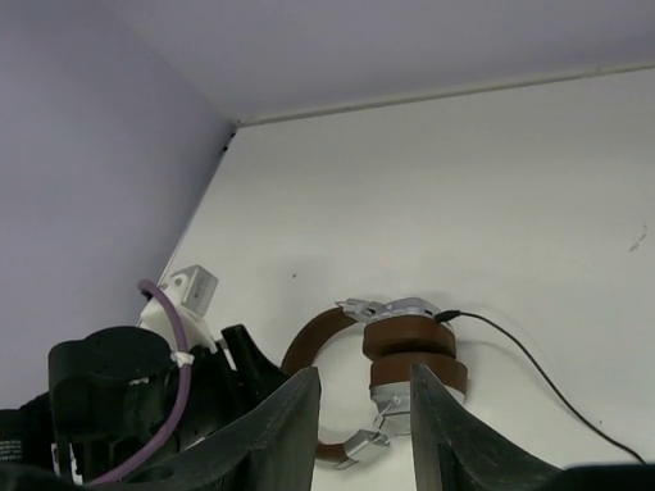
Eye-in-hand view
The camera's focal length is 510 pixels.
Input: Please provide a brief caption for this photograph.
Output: A robotic gripper is positioned near brown and silver headphones on a white surface.
Input: lateral delta fingertips to the headphones located at x=412, y=353
Give it in centimetres. No need to be exact. Format: JSON Positive means right.
Output: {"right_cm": 3}
Input: would 30 cm of forward travel leave the gripper short of the headphones located at x=412, y=353
Format: JSON
Output: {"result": false}
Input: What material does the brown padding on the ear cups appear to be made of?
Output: The brown padding appears to be made of leather or a leather-like material.
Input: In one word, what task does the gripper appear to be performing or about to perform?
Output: Grasping
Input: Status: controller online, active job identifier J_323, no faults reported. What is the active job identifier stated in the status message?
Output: The active job identifier is J_323.
